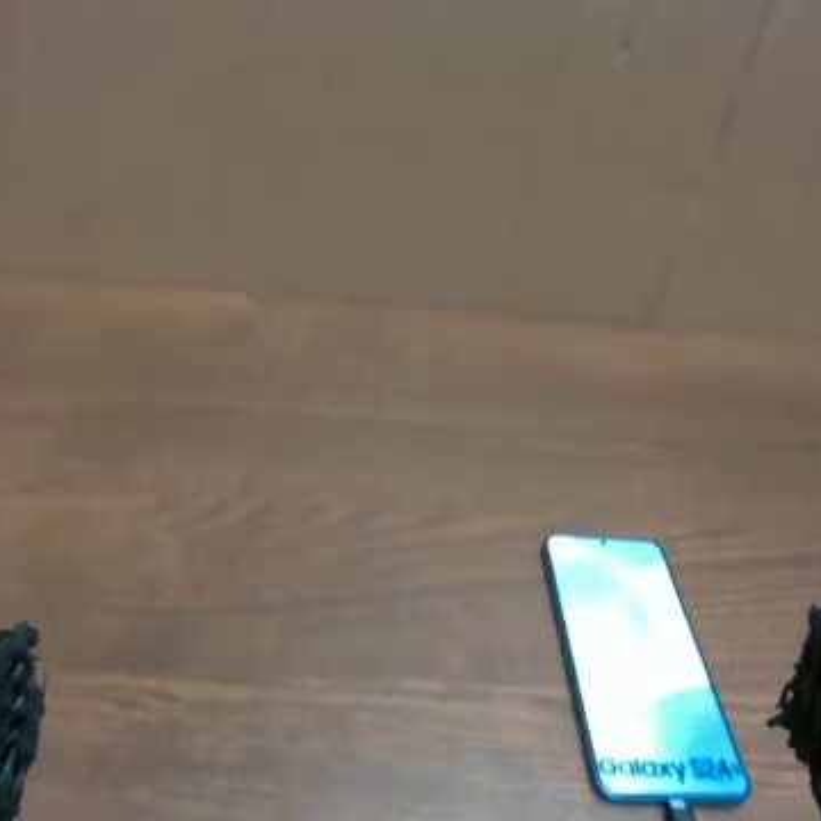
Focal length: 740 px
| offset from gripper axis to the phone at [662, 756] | 0.129 metres right / 0.233 metres down. |
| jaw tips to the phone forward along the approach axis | 0.175 metres. |
